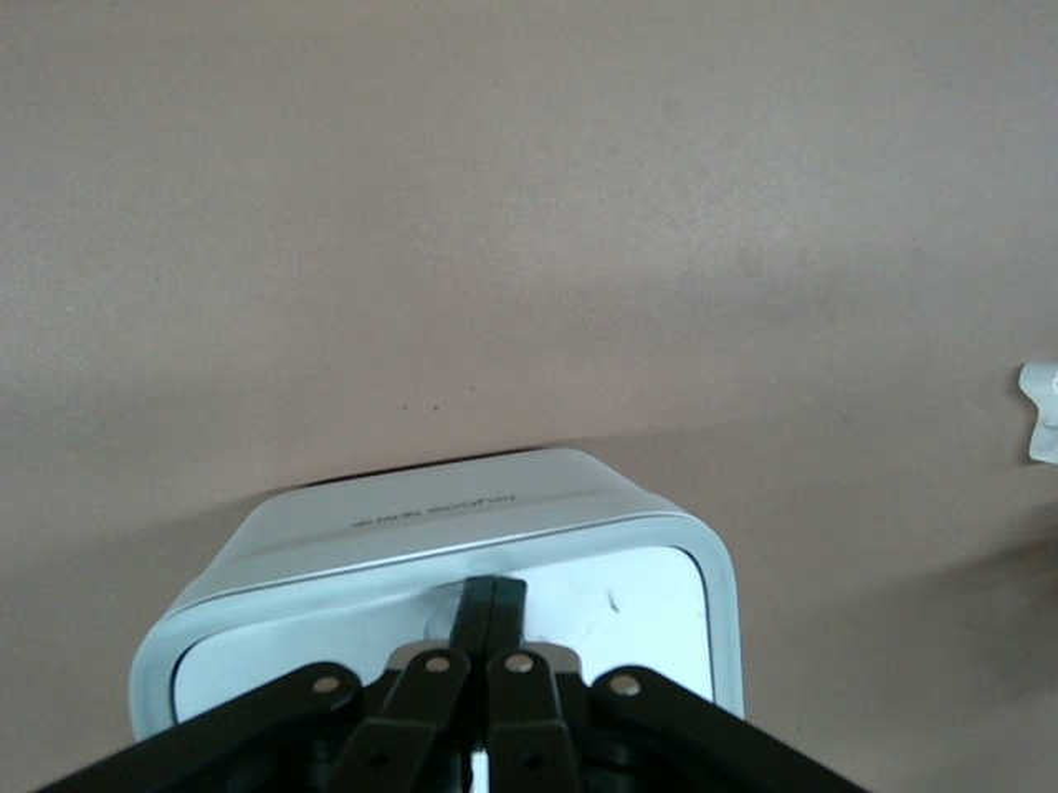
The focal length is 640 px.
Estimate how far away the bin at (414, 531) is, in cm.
15.9
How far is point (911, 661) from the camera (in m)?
0.332
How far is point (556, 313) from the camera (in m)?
0.265
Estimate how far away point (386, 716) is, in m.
0.098
